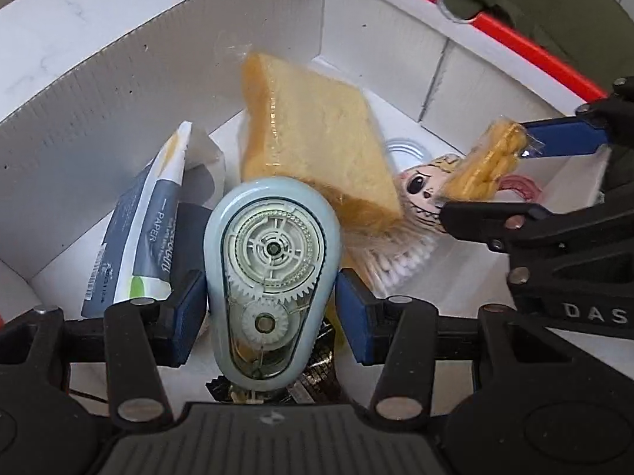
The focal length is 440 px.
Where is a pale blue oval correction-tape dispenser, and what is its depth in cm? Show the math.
Location: (273, 233)
Edge pixels: (266, 178), (284, 387)
Size in the image = sqrt((284 - 266)**2 + (387 - 178)**2) = 210 px
Physical size ~ 7.0 cm
Depth = focal length * physical size / size in the image = 440 * 7.0 / 210 = 14.7 cm
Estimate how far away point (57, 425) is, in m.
0.052
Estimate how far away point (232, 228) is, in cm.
14.5
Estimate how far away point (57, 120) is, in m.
0.197
